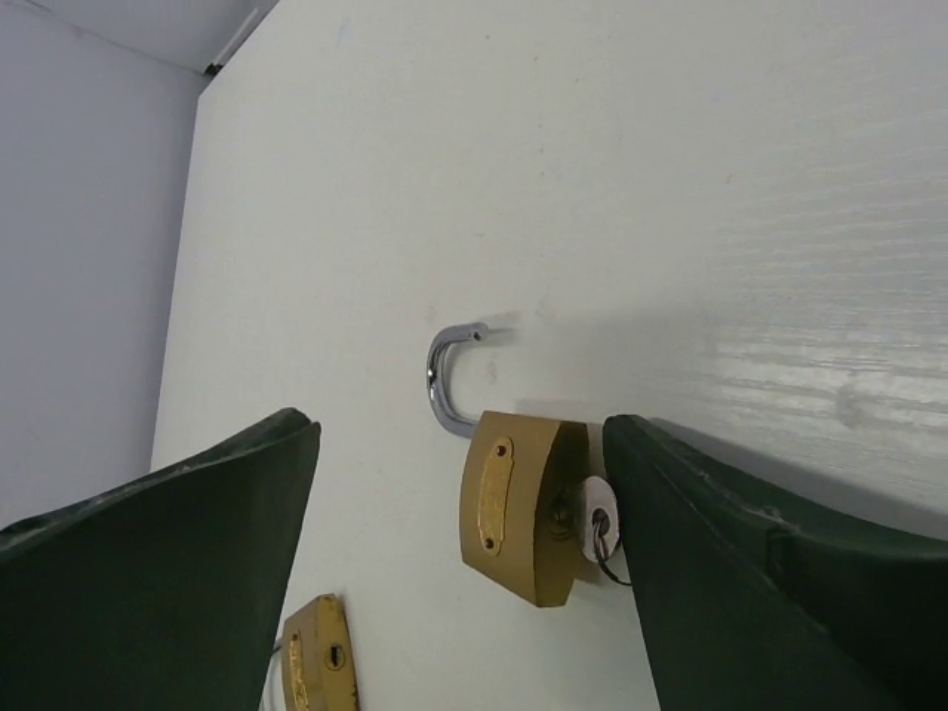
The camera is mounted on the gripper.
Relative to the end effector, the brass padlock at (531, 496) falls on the right.
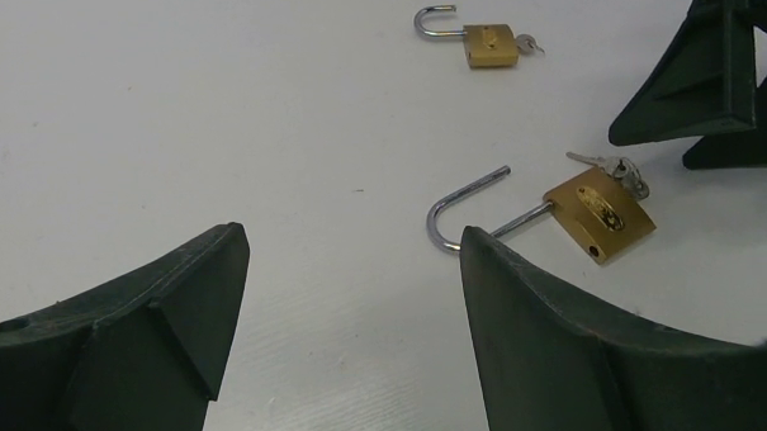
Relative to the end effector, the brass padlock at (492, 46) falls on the right.
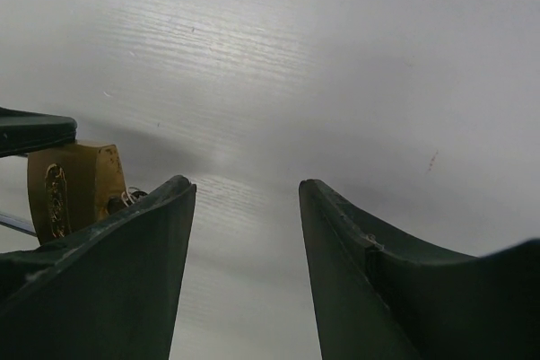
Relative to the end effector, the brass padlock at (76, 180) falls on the left.
